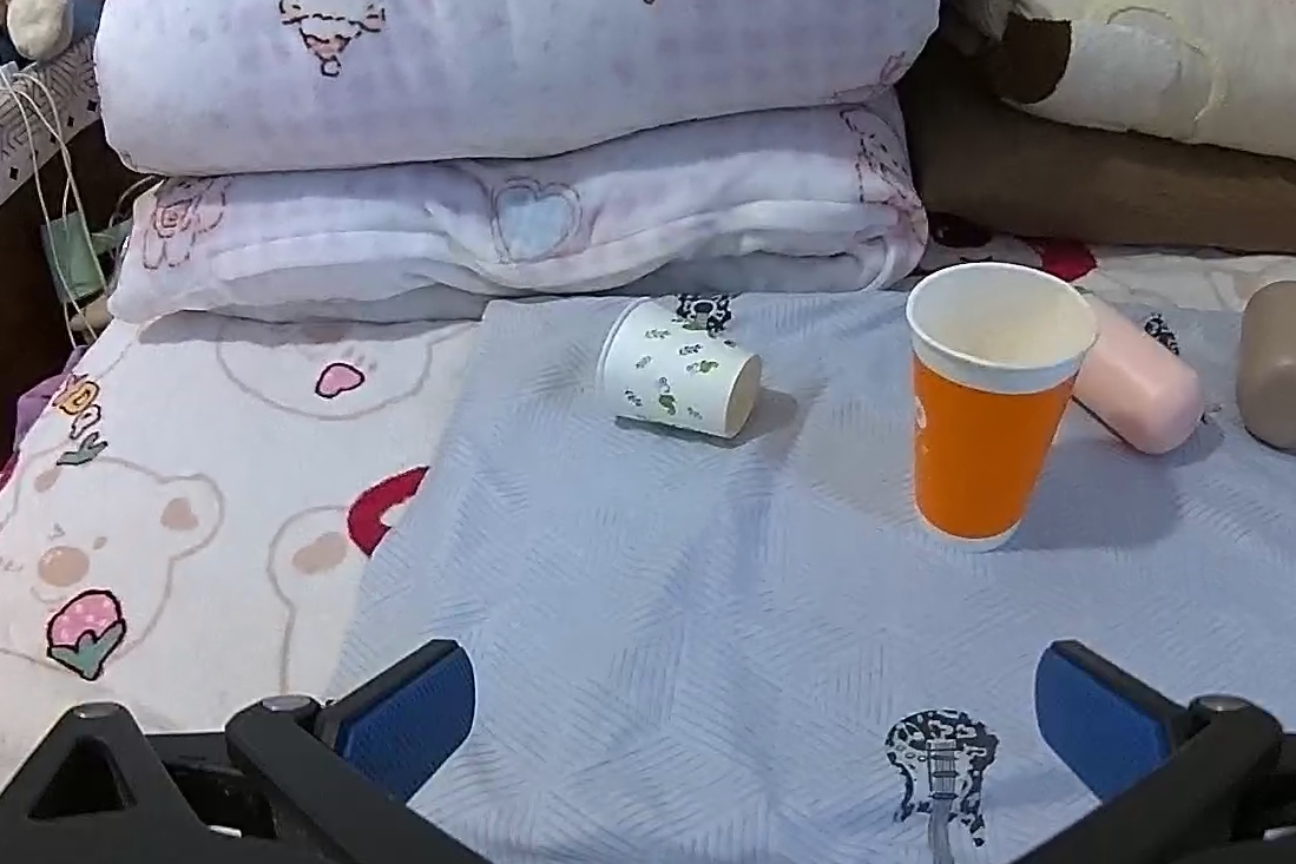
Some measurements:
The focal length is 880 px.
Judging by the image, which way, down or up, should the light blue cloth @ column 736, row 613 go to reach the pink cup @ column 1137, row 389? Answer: Up.
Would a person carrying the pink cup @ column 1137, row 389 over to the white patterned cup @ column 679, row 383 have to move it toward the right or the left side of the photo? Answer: Left.
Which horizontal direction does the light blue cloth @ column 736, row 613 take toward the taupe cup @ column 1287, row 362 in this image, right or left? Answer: Right.
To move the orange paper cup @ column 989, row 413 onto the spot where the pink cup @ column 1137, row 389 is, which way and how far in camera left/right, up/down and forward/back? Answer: Right 12.0 centimeters / up 1.8 centimeters / forward 9.7 centimeters.
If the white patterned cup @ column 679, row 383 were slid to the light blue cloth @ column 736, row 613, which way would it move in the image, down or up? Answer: Down.
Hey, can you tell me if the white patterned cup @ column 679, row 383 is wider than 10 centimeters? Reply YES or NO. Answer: NO.
